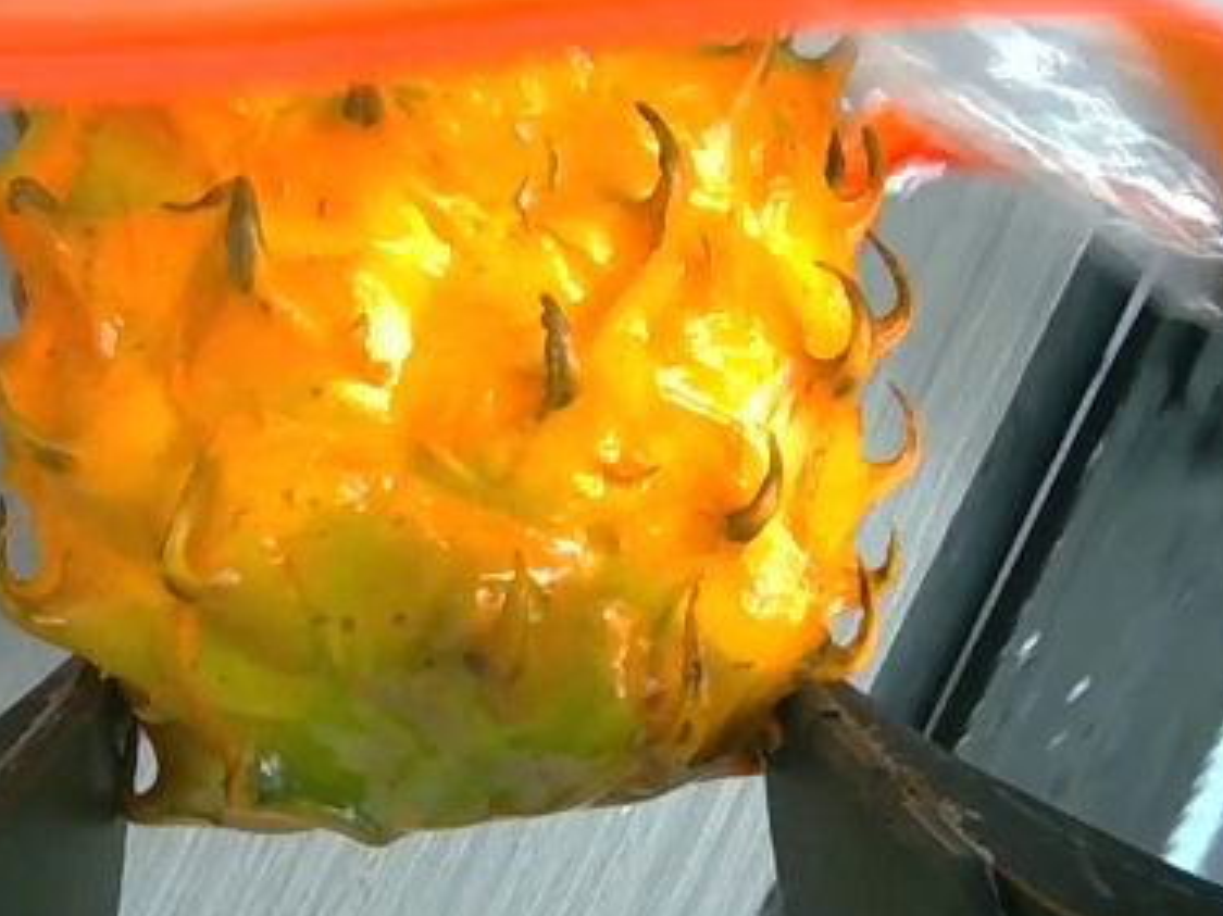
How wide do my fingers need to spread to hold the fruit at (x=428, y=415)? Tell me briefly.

The fruit at (x=428, y=415) is roughly 7.8 centimetres across.

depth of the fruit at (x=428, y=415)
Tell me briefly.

In camera coordinates, the fruit at (x=428, y=415) has a depth of 10.6 centimetres.

